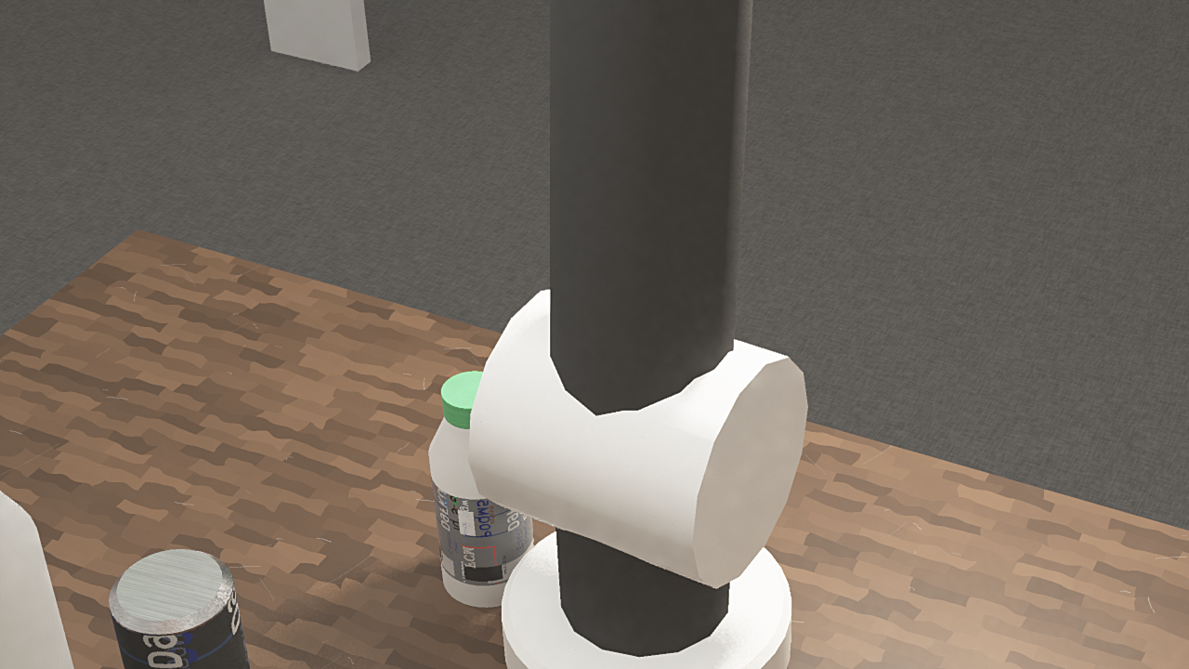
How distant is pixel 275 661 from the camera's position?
3.354 ft

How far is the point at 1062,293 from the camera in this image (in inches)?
105.20

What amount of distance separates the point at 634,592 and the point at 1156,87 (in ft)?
7.779

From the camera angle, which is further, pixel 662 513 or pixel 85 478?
pixel 85 478

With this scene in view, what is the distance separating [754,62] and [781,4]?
0.208 meters

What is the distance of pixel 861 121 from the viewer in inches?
120.38

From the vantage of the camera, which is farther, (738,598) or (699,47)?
(738,598)

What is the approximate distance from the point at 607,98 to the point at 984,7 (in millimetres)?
2644

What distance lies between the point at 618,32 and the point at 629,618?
0.294m

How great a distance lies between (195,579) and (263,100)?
93.86 inches

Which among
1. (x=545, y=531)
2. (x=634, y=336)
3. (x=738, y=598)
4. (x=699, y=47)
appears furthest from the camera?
(x=545, y=531)

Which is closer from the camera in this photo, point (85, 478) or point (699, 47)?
point (699, 47)

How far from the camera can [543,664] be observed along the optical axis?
963 mm

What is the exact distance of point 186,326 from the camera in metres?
1.264

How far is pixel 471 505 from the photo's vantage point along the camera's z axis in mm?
1008

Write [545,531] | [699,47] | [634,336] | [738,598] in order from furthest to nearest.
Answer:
[545,531], [738,598], [634,336], [699,47]

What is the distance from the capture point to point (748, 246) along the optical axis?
2.793 m

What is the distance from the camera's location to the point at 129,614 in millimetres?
859

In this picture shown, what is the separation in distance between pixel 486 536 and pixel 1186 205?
203.2cm

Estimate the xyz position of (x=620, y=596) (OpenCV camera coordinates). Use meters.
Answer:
(0.012, 0.121, 0.945)

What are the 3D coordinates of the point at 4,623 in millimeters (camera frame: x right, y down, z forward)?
(-210, 103, 724)

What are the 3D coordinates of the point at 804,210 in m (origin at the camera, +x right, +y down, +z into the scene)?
(0.295, -0.174, 2.862)

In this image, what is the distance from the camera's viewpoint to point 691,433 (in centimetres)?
87.0
